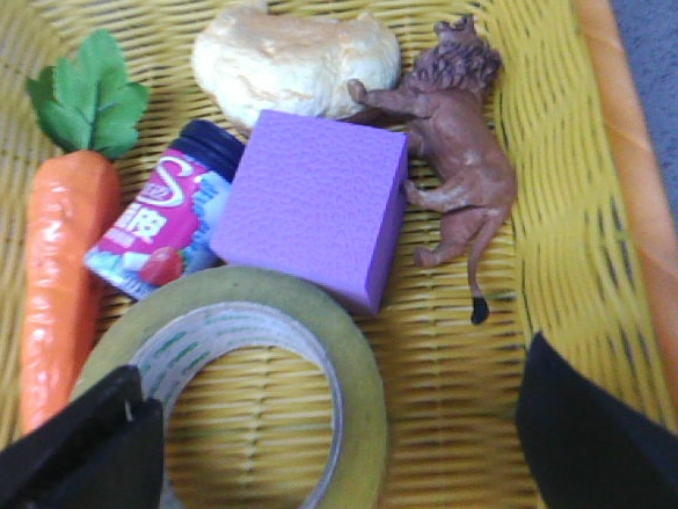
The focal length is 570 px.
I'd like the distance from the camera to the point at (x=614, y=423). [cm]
It's roughly 8.6 centimeters from the lens.
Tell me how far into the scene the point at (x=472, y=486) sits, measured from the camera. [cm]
Maybe 21.8 centimeters.
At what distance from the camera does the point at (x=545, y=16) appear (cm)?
Somewhere near 24.3 centimeters.
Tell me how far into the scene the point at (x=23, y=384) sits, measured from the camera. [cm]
Maybe 23.8 centimeters.
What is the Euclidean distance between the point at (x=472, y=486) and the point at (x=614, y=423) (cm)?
Around 14.7 centimeters.
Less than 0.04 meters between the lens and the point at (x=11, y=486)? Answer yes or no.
no
